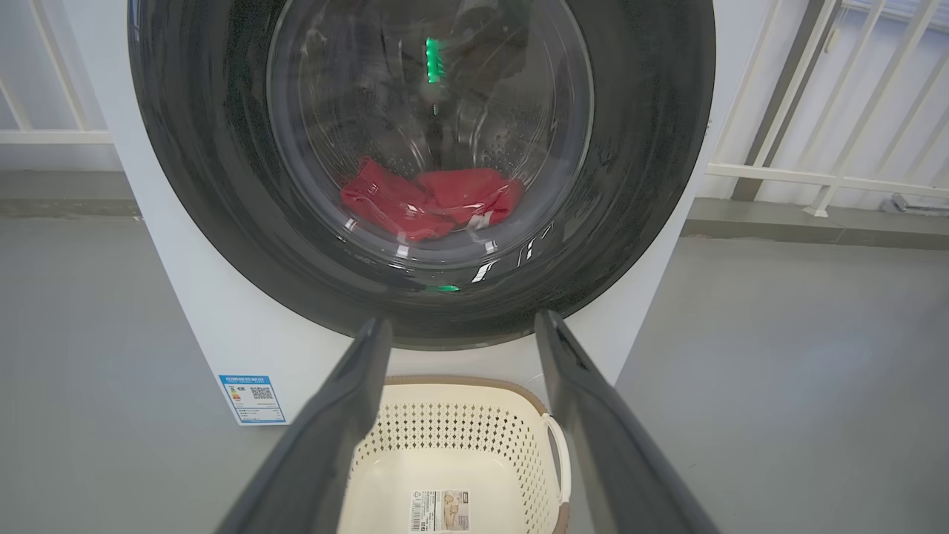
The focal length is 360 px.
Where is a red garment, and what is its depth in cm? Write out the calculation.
Pixel: (469, 197)
Edges: (341, 194), (512, 210)
Span in pixels = √((512 - 341)² + (210 - 194)²) = 172 px
Physical span ≈ 20.4 cm
Depth = focal length × physical span / span in pixels = 360 × 20.4 / 172 = 42.7 cm
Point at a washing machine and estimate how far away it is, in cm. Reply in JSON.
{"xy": [413, 162], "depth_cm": 44.3}
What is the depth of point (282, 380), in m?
0.48
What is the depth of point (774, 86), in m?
1.12
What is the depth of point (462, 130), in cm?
42.5
